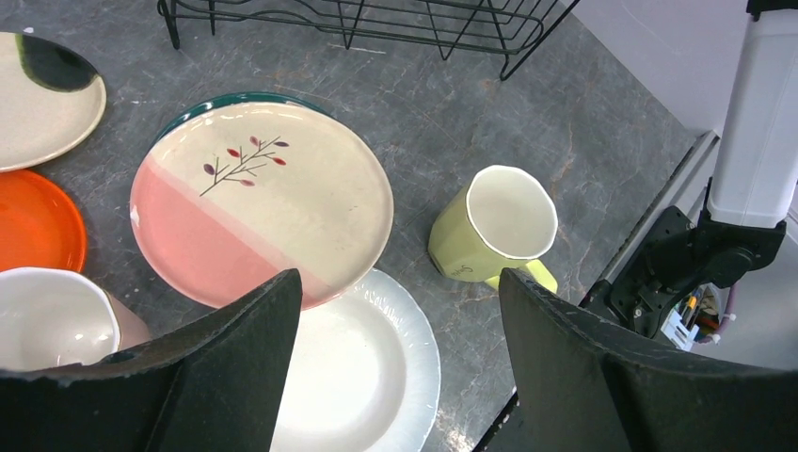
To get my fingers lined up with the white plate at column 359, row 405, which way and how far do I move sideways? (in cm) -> 3.6 cm left, more or less.
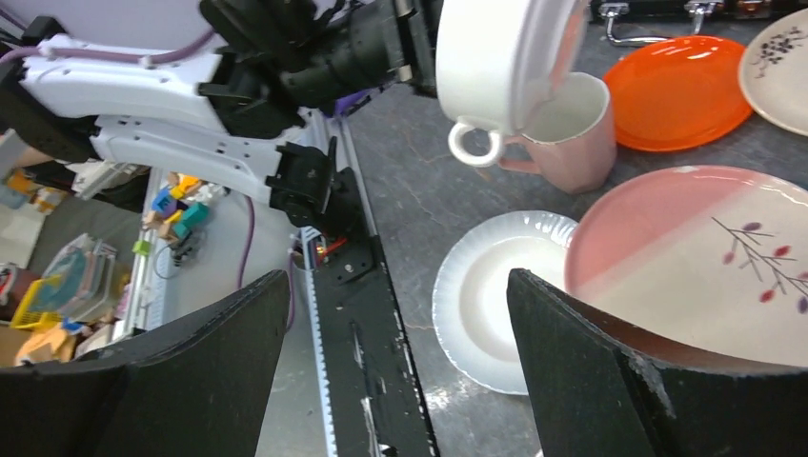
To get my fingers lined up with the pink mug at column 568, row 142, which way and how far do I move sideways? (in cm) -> 14.7 cm right, more or less.
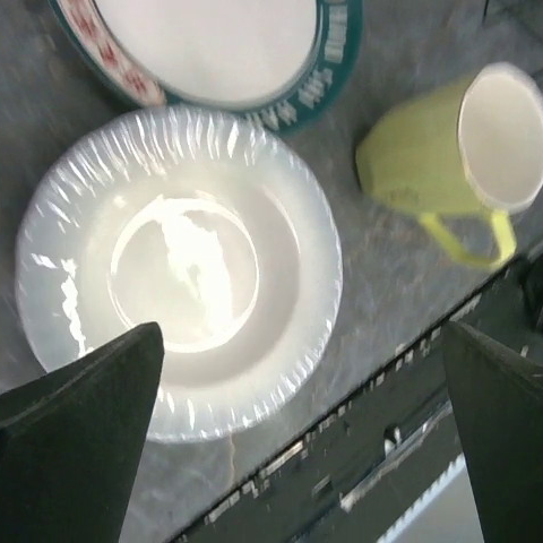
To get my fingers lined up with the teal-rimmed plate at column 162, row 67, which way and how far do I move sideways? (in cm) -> 8.2 cm left, more or less.
